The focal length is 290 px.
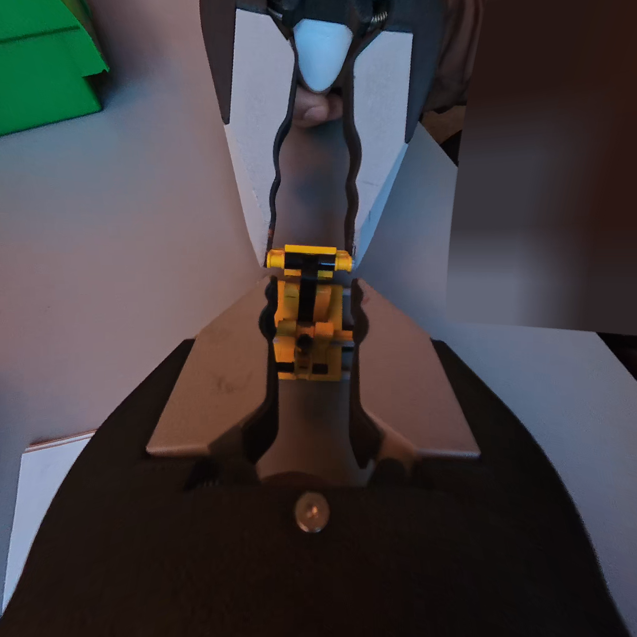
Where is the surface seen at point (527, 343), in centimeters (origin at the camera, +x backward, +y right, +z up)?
(-17.6, 12.4, -1.5)

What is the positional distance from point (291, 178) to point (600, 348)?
22.1 cm

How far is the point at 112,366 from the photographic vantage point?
15.6 cm

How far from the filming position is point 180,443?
65 mm

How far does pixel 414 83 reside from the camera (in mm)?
123

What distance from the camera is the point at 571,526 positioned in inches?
2.11

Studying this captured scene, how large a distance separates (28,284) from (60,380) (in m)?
0.063

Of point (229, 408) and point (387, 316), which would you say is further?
point (387, 316)

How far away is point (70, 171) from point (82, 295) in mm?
94

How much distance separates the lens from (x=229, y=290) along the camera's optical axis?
6.85 inches

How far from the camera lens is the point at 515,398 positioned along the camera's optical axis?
166 millimetres

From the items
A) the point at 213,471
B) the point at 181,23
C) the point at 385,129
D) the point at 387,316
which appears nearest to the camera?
the point at 213,471

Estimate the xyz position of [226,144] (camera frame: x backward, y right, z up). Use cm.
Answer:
(-20.8, -6.7, 12.7)

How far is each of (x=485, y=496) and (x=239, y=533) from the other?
4.5cm

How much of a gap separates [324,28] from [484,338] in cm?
17.8

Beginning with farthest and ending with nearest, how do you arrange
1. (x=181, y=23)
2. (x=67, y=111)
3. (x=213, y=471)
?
(x=181, y=23) → (x=67, y=111) → (x=213, y=471)

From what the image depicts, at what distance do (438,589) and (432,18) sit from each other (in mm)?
181

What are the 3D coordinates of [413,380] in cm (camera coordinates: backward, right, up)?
(-8.0, 2.6, -1.7)

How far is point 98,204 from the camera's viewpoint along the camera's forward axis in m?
0.185

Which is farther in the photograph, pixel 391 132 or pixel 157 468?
pixel 391 132

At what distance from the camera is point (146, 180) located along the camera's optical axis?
0.635 feet

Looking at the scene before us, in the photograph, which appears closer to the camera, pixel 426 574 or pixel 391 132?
pixel 426 574

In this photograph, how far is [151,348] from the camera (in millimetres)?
160
